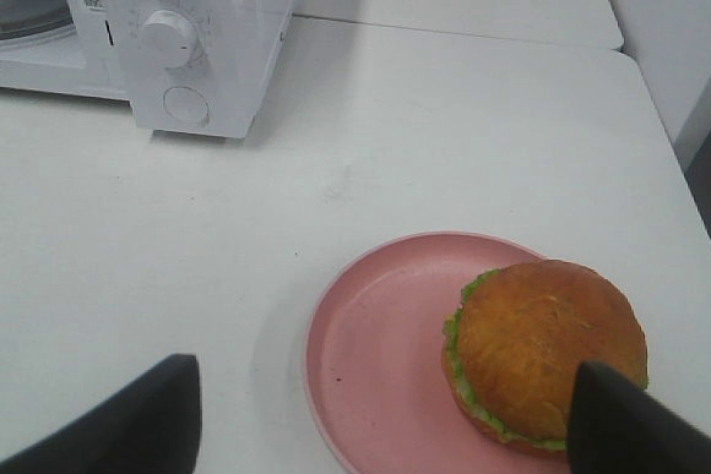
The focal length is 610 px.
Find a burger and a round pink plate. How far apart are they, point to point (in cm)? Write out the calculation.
Burger: pixel (547, 343), depth ≈ 30.6 cm
Round pink plate: pixel (368, 312), depth ≈ 41.9 cm
Offset in the image plane ≈ 9.4 cm
Depth offset = 41.9 − 30.6 = 11.3 cm
Straight-line distance = √(offset in the image plane² + depth offset²) = √(9.4² + 11.3²) = 14.7 cm
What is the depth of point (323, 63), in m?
0.624
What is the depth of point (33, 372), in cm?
37.9
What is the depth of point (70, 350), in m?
0.391
